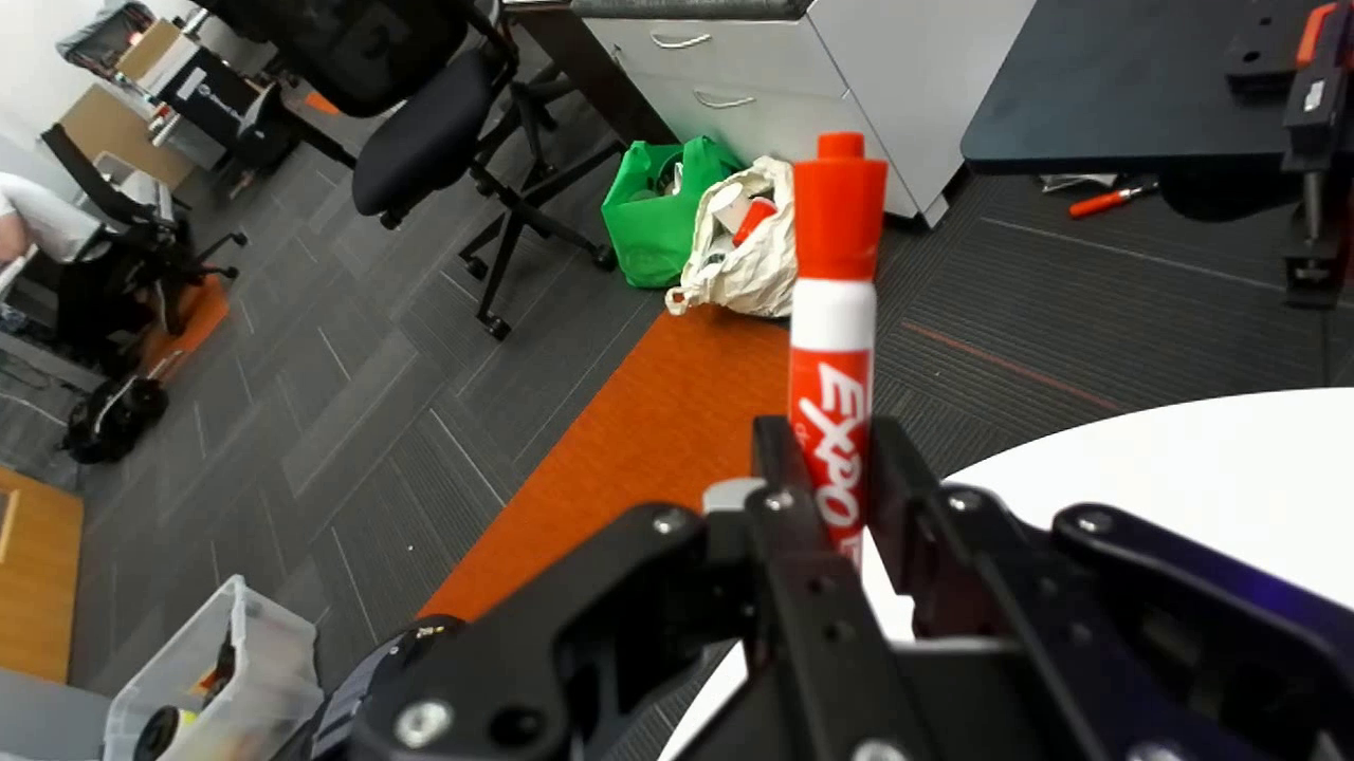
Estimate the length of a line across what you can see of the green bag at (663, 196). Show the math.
Physical size ≈ 33.7 cm
Edges: (622, 269), (697, 138)
Size in pixels = √((697 - 622)² + (269 - 138)²) = 151 px
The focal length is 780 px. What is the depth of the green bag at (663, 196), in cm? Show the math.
Depth = focal length × physical size / size in pixels = 780 × 33.7 / 151 = 174.1 cm
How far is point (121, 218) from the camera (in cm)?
355.2
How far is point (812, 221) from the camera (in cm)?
14.5
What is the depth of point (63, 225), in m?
3.387
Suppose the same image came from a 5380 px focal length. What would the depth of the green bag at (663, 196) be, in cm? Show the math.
Depth = focal length × physical size / size in pixels = 5380 × 33.7 / 151 = 1200.7 cm
